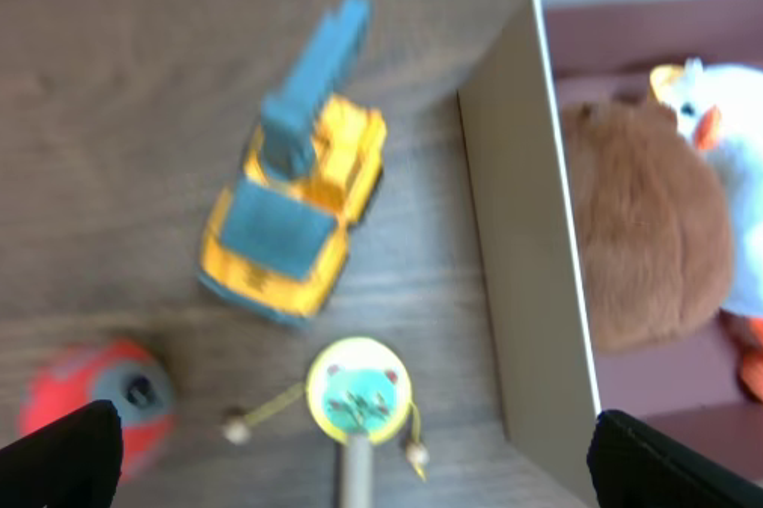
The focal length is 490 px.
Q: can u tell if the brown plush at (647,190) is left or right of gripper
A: right
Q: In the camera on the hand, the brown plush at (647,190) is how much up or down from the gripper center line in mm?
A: 12 millimetres up
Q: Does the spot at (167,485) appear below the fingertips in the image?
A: yes
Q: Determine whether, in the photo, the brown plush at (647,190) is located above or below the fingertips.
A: above
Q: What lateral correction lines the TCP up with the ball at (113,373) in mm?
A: 96 millimetres to the left
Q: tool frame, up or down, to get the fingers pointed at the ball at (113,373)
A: down
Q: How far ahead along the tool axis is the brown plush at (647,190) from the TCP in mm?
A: 105 millimetres
